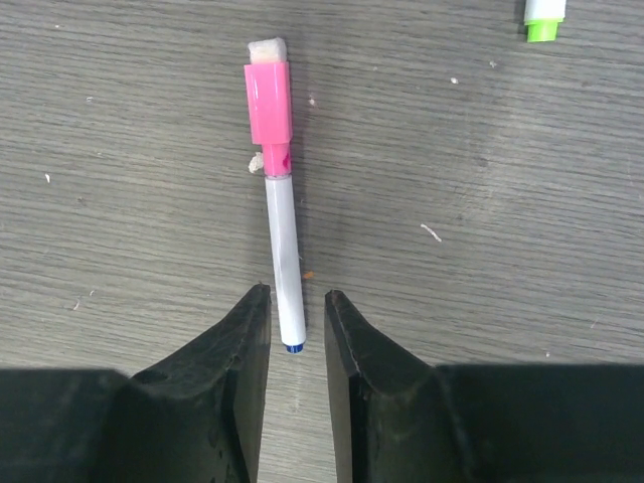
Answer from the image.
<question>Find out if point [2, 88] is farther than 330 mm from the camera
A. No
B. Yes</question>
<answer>A. No</answer>
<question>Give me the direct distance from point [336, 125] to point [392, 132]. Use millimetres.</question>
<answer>19 mm</answer>
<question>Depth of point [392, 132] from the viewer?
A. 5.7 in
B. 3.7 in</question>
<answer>A. 5.7 in</answer>
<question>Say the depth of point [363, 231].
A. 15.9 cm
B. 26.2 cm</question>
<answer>A. 15.9 cm</answer>
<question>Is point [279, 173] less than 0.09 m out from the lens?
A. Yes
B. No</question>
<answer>B. No</answer>
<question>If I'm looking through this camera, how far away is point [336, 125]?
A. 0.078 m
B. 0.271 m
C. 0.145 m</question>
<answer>C. 0.145 m</answer>
